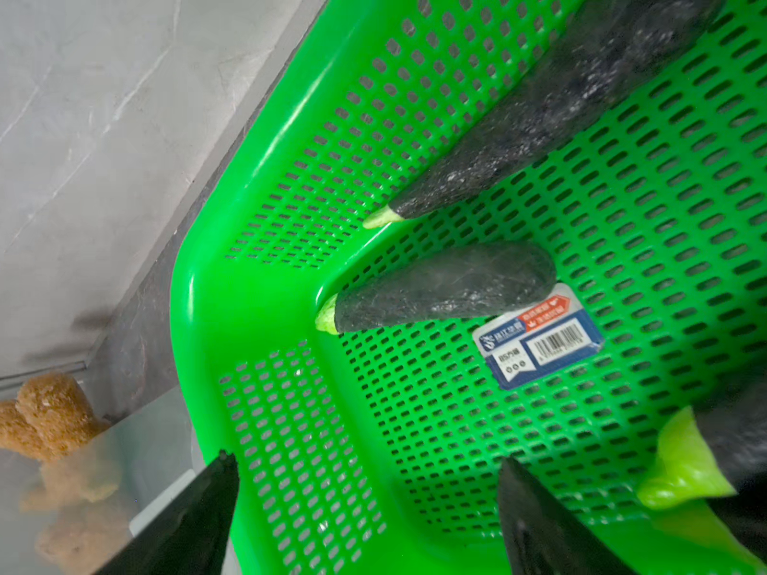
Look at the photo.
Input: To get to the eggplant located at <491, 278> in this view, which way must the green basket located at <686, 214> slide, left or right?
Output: left
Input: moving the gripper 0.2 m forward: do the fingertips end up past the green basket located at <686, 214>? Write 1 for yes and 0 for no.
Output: 1
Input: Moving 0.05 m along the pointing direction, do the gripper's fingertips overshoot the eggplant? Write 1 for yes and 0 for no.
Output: 0
